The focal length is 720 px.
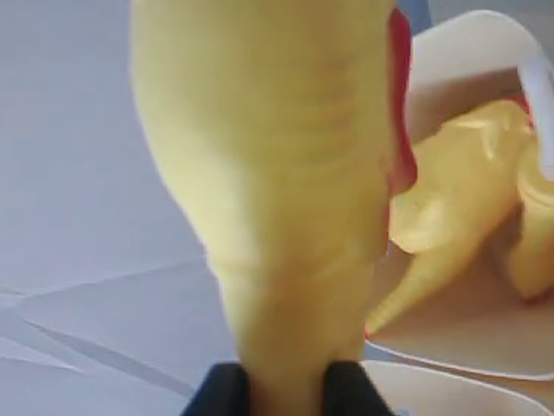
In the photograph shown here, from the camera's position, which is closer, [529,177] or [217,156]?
[217,156]

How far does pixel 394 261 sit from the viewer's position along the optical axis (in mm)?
509

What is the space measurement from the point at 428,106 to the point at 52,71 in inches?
12.02

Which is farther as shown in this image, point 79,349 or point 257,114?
point 79,349

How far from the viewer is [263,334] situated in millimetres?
108

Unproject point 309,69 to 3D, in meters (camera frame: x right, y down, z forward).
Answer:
(0.005, -0.019, 0.100)

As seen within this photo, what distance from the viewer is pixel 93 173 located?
60.3cm

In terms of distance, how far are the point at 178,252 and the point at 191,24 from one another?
542mm

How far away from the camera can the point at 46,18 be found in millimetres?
594

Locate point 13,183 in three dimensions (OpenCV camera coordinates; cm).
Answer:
(-20.9, -1.9, 57.8)

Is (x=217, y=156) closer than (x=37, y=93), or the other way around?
(x=217, y=156)

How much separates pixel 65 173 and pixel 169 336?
16.3cm

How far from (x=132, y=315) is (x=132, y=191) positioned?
10.6 centimetres

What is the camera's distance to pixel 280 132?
0.330 ft

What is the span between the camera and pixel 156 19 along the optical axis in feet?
0.319

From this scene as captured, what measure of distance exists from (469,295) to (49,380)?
0.336 meters

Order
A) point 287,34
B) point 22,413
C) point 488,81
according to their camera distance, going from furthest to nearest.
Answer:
point 22,413 → point 488,81 → point 287,34

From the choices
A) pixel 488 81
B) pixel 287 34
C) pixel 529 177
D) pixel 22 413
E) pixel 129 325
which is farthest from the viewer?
pixel 129 325

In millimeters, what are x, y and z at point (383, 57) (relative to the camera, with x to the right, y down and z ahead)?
(16, -22, 108)

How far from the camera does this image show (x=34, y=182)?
584mm

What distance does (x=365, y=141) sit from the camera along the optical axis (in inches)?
4.25

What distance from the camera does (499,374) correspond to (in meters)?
0.361

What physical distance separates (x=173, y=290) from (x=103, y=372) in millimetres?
89
